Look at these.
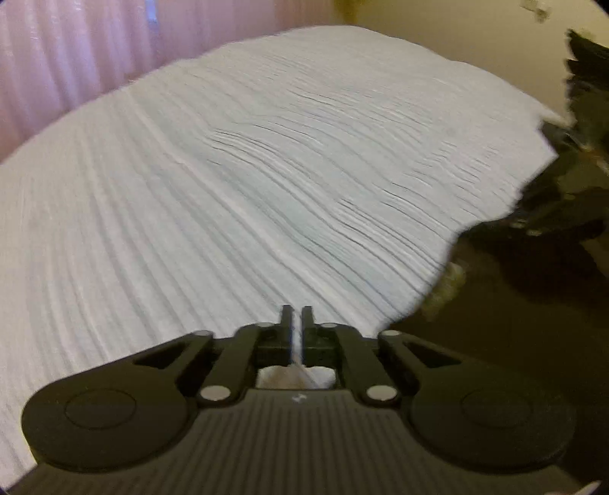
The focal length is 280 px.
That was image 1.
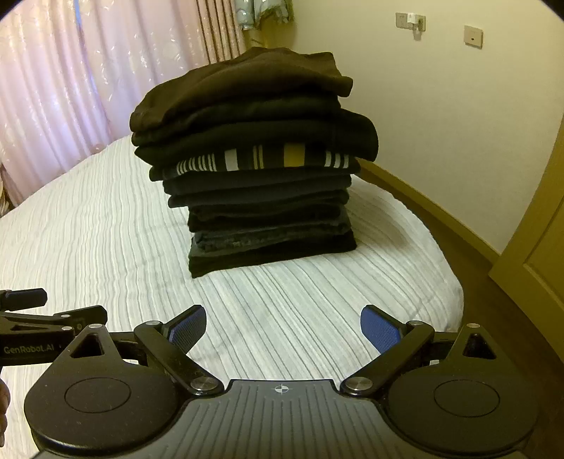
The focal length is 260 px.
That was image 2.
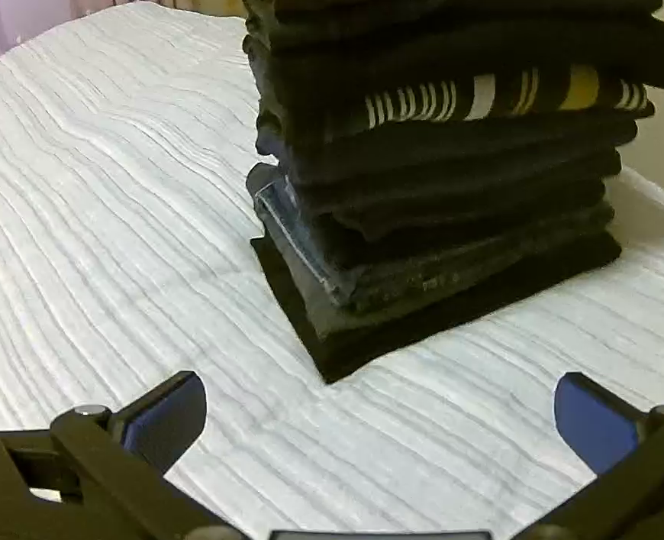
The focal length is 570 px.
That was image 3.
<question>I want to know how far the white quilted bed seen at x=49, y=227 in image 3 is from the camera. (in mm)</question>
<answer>689mm</answer>
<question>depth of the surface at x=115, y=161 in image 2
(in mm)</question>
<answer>1057mm</answer>
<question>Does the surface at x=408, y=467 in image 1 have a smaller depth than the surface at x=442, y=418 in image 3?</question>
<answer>yes</answer>
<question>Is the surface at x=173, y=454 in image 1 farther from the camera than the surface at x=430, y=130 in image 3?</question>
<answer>no</answer>
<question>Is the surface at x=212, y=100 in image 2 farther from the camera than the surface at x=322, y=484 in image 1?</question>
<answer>yes</answer>
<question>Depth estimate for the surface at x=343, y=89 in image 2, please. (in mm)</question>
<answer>298mm</answer>
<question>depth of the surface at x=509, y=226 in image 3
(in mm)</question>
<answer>519mm</answer>
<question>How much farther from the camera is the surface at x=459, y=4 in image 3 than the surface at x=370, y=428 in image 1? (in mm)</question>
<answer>286mm</answer>
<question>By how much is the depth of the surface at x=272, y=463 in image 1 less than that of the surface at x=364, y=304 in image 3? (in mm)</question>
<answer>468mm</answer>
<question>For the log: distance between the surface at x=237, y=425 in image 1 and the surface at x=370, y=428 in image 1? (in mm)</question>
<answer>28mm</answer>
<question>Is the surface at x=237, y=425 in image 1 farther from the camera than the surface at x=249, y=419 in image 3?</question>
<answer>no</answer>
